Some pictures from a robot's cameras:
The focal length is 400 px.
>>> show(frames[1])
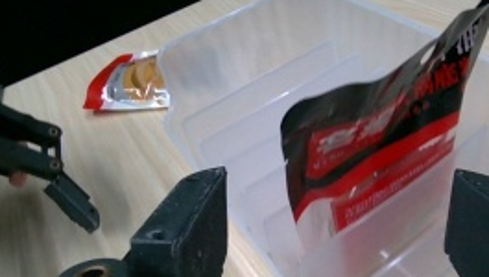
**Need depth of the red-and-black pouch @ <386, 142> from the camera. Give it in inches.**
6.5

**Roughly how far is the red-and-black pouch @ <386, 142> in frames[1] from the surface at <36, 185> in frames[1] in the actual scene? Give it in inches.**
11.6

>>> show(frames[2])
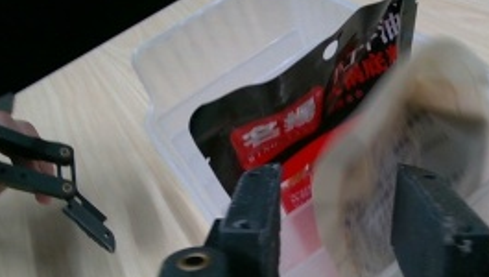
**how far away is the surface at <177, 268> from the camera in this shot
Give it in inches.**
2.7

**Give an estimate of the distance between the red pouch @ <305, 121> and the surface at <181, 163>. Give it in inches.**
4.5

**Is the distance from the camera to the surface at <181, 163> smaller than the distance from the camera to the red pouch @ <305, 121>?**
Nope

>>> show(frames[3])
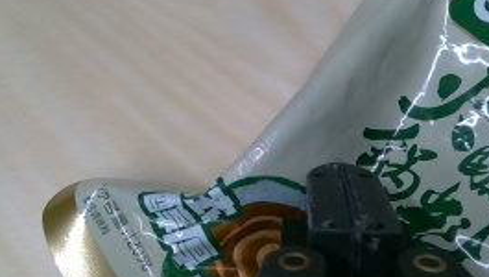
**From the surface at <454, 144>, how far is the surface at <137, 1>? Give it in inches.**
4.9

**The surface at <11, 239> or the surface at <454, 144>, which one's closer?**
surface at <454, 144>

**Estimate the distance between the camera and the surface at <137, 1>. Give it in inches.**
6.3

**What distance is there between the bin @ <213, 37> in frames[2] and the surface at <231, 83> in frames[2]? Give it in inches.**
1.7

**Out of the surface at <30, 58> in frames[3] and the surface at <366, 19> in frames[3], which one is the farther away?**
surface at <30, 58> in frames[3]

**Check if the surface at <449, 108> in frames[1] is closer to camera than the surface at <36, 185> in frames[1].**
Yep

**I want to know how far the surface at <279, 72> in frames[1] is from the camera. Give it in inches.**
10.7

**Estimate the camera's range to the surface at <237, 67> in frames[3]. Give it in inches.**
5.6

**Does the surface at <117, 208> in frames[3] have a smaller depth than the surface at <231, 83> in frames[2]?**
Yep

